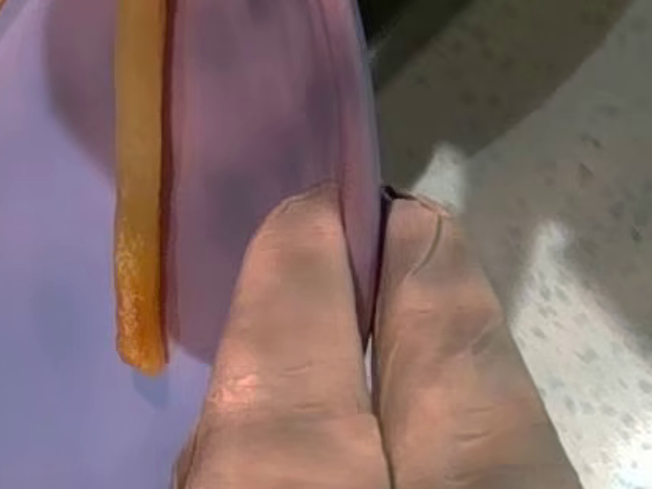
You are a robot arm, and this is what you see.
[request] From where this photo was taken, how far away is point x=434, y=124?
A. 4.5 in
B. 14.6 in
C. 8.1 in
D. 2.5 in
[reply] C
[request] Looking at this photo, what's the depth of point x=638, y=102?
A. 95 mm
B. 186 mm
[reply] B
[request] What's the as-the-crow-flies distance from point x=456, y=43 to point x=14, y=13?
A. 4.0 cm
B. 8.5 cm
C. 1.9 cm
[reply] B
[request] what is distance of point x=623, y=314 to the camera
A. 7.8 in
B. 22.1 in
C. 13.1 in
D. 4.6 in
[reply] A
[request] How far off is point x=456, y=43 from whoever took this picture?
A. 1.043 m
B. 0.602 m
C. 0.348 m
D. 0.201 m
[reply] D
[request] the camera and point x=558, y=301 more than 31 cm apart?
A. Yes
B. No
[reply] B
